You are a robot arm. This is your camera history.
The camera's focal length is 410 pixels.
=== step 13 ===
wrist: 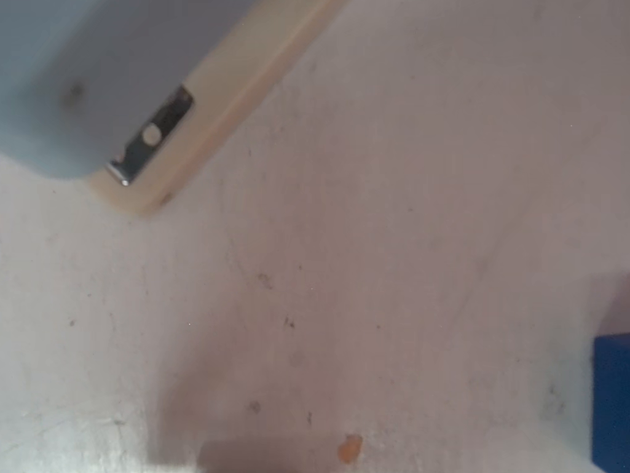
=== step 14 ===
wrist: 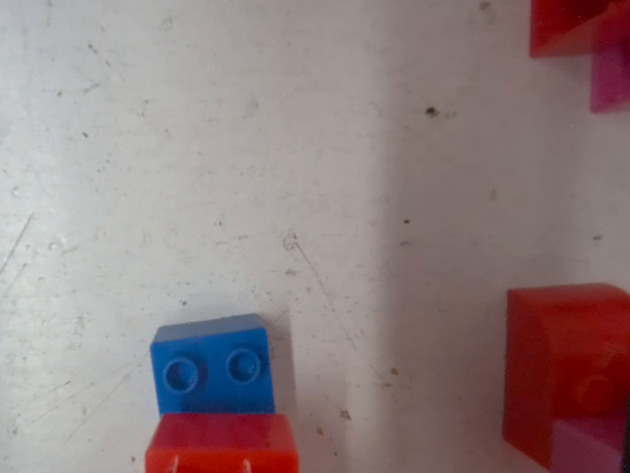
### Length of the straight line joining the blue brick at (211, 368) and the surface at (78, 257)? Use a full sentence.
A straight line from the blue brick at (211, 368) to the surface at (78, 257) would be 2.1 inches long.

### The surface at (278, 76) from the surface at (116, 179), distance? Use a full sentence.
The direct distance between the surface at (278, 76) and the surface at (116, 179) works out to 2.2 inches.

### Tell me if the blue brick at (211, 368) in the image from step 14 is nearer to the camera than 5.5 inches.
yes

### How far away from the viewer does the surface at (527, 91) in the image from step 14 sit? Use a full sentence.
The distance between the camera and the surface at (527, 91) in the image from step 14 comes out to 5.9 inches.

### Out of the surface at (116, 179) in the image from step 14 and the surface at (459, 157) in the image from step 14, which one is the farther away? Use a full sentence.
Of the surface at (116, 179) in the image from step 14 and the surface at (459, 157) in the image from step 14, the one farther from the camera is the surface at (459, 157) in the image from step 14.

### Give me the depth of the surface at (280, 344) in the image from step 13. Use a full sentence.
In camera coordinates, the surface at (280, 344) in the image from step 13 has a depth of 4.2 inches.

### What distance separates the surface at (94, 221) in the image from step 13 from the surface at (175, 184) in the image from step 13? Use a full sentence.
The vector from the surface at (94, 221) in the image from step 13 to the surface at (175, 184) in the image from step 13 has a length of 0.9 inches.

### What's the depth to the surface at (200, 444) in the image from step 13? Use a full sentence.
The surface at (200, 444) in the image from step 13 sits 4.1 inches from the camera.

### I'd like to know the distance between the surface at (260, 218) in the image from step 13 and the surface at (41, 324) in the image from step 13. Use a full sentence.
Going straight from the surface at (260, 218) in the image from step 13 to the surface at (41, 324) in the image from step 13 covers 2.5 inches.

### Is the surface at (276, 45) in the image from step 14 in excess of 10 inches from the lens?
no

